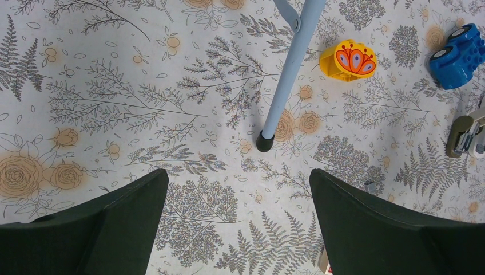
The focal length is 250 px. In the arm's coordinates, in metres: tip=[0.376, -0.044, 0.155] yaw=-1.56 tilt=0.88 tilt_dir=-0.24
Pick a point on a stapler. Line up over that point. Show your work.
Stapler: pixel (465, 134)
Spot straight below the gripper: (205, 152)
Error right in the picture ≈ 0.398 m
Error up in the picture ≈ 0.021 m
Picture right, in the arm's axes = (cos(yaw), sin(yaw)) = (cos(-1.56), sin(-1.56)) = (0.011, -1.000)
Picture up, in the arm's axes = (-sin(yaw), cos(yaw)) = (1.000, 0.011)
Move = error right × picture right + error up × picture up = 0.398 × (0.011, -1.000) + 0.021 × (1.000, 0.011) = (0.025, -0.398) m
Goal = tip + move = (0.376, -0.044) + (0.025, -0.398) = (0.401, -0.442) m
Length of the move = √(0.025² + (-0.398)²) = 0.399 m
Lined up already (within 0.02 m)? 0.399 ≥ 0.02, so no
